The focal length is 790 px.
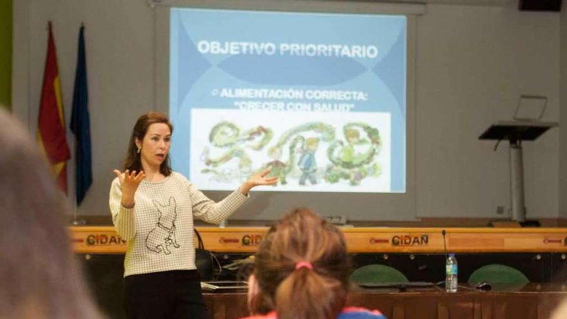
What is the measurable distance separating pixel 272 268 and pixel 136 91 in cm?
616

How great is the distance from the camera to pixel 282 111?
753 centimetres

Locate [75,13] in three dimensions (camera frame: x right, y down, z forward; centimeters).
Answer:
(-198, -139, 754)

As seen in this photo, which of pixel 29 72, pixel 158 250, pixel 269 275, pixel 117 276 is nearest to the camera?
pixel 269 275

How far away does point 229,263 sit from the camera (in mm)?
5449

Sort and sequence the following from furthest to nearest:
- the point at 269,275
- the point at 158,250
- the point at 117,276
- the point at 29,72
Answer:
the point at 29,72, the point at 117,276, the point at 158,250, the point at 269,275

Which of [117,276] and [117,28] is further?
[117,28]

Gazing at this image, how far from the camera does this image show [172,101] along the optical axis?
747 cm

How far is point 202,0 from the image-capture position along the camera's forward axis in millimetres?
7508

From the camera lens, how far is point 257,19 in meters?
7.59

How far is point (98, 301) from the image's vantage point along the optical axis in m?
5.34

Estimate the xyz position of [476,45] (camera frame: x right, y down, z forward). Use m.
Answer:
(1.93, -1.14, 7.89)

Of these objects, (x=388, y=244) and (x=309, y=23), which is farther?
(x=309, y=23)

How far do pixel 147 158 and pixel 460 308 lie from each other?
1.70 meters

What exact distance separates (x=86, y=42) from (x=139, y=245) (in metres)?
4.23

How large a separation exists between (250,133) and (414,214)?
1779 millimetres

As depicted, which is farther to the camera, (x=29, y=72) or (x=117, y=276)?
(x=29, y=72)

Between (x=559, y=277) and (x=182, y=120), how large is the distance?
362cm

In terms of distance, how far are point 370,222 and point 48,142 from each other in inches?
123

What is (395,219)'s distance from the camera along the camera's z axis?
7656 mm

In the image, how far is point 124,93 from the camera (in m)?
7.57

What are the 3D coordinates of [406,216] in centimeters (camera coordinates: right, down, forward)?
(120, 56, 766)

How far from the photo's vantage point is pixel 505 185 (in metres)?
7.93
